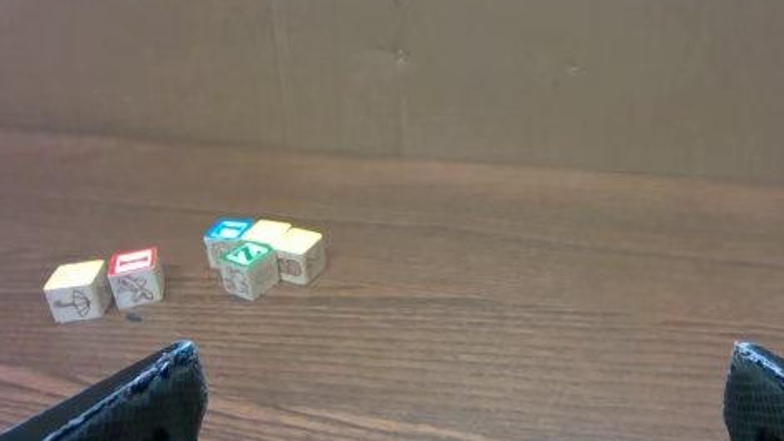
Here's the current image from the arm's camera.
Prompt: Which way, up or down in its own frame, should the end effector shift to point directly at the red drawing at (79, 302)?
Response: Down

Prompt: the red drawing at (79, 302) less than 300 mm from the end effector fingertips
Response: No

